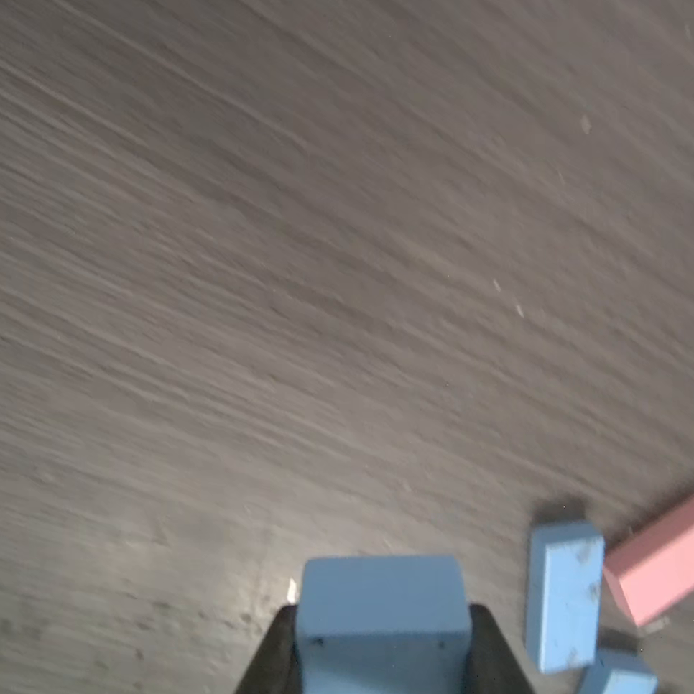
<question>Planning a pinch grasp on the small light blue block at x=560, y=603: how wide is it?</question>
<answer>0.032 m</answer>
<question>What's your best estimate of how long the small light blue block at x=560, y=603 is?</question>
<answer>0.063 m</answer>
<question>What's the distance from my viewpoint to the small light blue block at x=560, y=603?</question>
<answer>0.210 m</answer>
